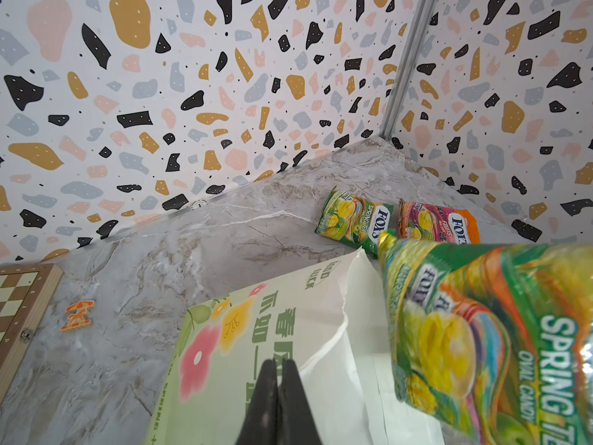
Query: How far does the spot at column 75, row 277 sit from the spot at column 466, row 296 (cm)?
Result: 61.0
Query: From the camera's point of view, which is nearer: the spot at column 75, row 277 or the spot at column 398, row 373?
Result: spot at column 398, row 373
Query: Camera distance of the spot at column 466, row 296 (cm)?
Result: 14.2
Query: The spot at column 208, row 164: less than 20 cm from camera? Yes or no?
Result: No
